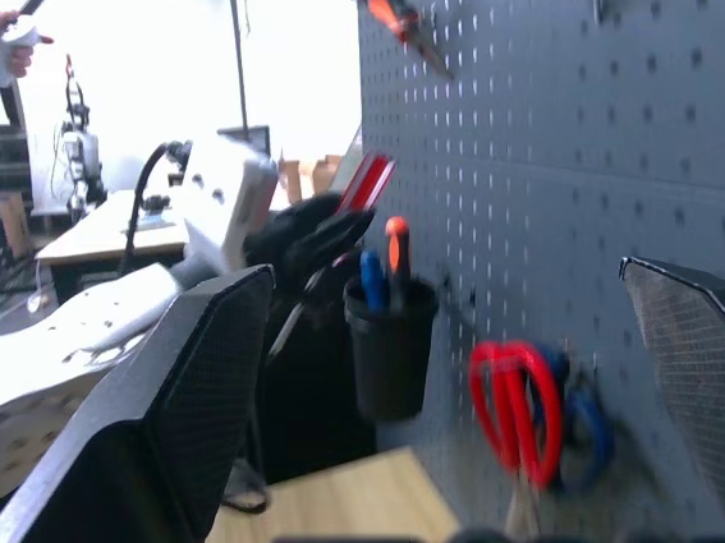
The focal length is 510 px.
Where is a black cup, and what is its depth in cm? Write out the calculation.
Pixel: (390, 341)
Edge pixels: (353, 350), (428, 350)
Size in pixels = 428 − 353 = 75 px
Physical size ≈ 6.4 cm
Distance = focal length × physical size / size in pixels = 510 × 6.4 / 75 = 43.5 cm
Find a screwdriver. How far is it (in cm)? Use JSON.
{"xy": [397, 226], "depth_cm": 45.3}
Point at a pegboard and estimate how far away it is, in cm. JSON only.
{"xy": [652, 133], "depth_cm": 24.0}
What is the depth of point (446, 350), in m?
0.501
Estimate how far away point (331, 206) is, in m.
0.342
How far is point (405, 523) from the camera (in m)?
0.537
